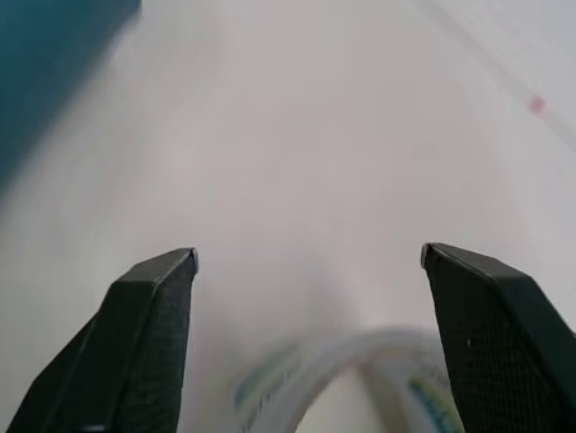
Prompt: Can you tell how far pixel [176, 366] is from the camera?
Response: Around 8.2 cm.

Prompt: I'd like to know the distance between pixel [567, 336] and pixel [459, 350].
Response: Around 2.2 cm.

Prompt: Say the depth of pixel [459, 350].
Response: Around 8.4 cm.

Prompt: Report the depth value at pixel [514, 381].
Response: Around 6.5 cm.

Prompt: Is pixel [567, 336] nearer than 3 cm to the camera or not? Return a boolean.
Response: False

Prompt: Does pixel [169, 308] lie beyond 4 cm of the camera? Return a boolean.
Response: True

